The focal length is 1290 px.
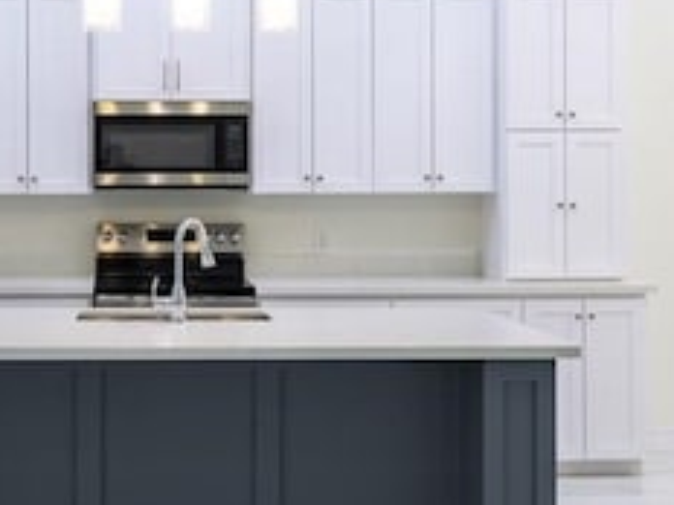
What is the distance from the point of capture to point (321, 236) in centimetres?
657

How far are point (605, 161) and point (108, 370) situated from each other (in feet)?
10.2

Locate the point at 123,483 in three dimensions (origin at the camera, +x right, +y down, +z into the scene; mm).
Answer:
(-675, 726, 4078)

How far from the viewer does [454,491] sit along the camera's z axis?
4218 millimetres

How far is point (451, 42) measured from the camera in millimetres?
6253

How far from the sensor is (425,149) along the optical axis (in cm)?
627

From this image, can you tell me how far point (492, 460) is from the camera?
3.91 m

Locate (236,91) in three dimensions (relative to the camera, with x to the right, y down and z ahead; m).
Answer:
(-0.48, -0.76, 6.08)

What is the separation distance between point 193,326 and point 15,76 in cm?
240

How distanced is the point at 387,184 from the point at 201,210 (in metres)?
0.93

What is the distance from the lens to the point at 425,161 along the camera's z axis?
6277mm

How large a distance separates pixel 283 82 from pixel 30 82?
1202 mm

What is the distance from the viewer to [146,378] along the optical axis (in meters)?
4.08

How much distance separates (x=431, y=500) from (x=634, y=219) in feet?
9.69

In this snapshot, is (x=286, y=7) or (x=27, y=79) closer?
(x=286, y=7)

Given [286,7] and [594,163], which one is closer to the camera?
[286,7]

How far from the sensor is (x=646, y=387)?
635 cm

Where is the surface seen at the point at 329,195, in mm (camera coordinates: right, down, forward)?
(-42, -284, 6484)

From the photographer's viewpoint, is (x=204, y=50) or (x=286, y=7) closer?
(x=286, y=7)

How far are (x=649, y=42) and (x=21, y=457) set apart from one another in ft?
13.4

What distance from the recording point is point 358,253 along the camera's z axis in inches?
260
